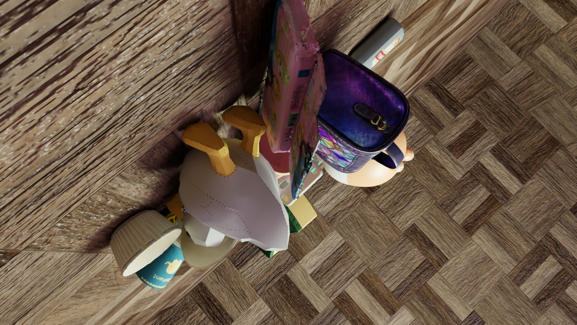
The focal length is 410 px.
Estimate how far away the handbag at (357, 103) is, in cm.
74.0
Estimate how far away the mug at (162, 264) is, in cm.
90.7
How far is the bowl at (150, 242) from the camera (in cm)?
69.1
